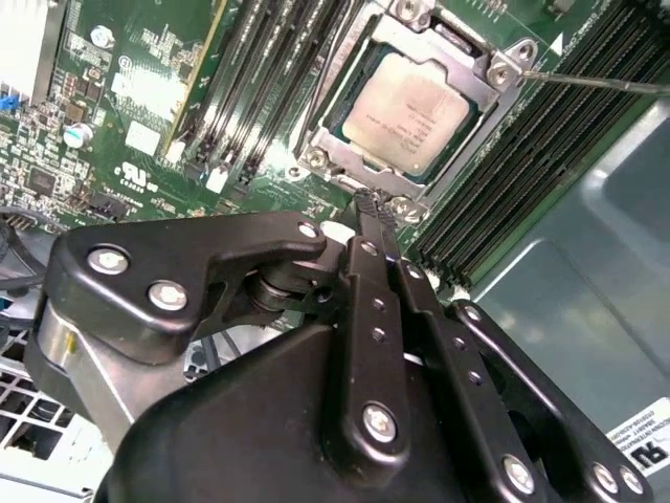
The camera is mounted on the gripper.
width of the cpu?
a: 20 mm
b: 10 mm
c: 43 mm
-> c
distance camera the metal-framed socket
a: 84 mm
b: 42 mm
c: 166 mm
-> c
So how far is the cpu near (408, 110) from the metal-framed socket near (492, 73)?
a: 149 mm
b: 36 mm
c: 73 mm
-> b
